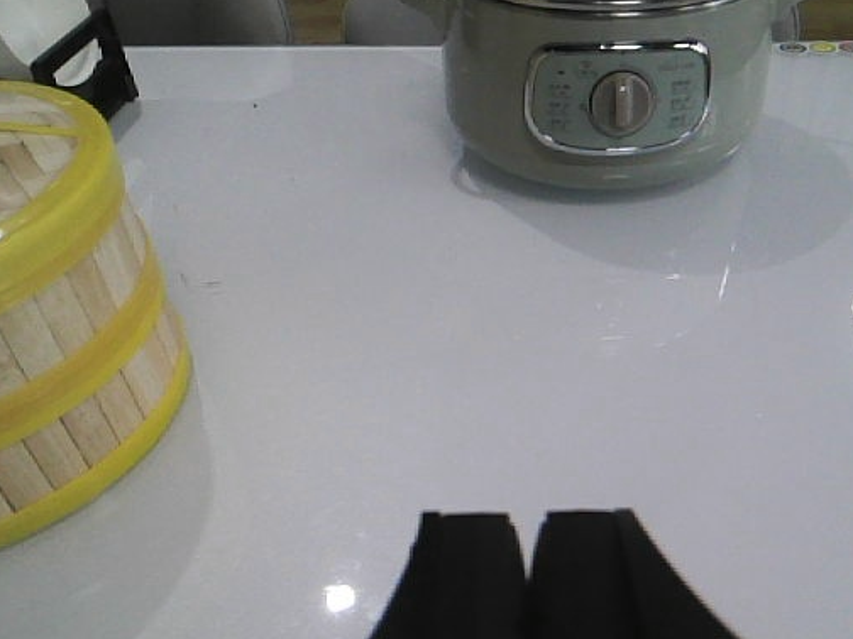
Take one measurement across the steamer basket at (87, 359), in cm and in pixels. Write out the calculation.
Physical span: about 19.8 cm
Edges: (87, 105), (87, 502)
Span in the image = 502 - 105 = 397 px
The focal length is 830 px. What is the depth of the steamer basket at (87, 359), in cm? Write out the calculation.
Distance = focal length * physical span / span in the image = 830 * 19.8 / 397 = 41.4 cm
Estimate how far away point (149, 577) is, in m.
0.378
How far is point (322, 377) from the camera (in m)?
0.473
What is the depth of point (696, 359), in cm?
47.2
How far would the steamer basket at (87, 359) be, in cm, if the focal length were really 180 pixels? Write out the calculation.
Distance = focal length * physical span / span in the image = 180 * 19.8 / 397 = 9.0 cm
